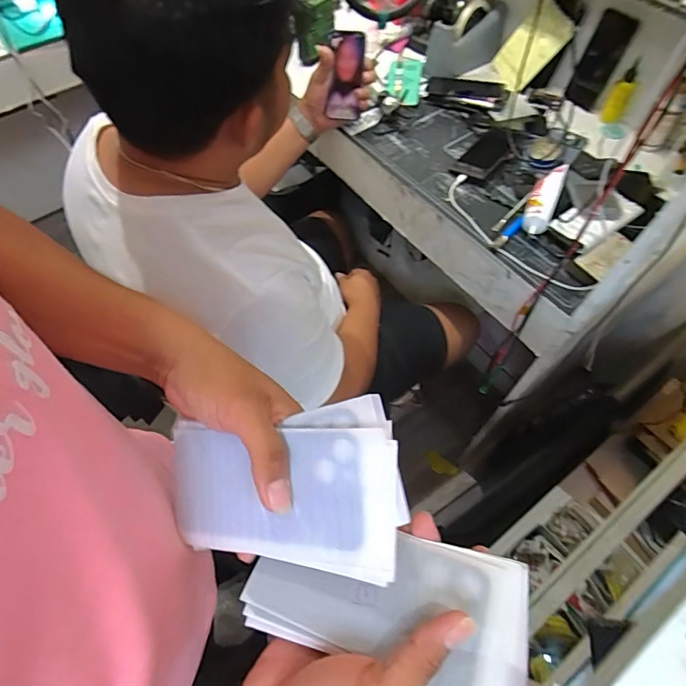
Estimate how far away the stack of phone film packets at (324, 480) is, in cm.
28.8
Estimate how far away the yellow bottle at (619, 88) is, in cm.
85.2
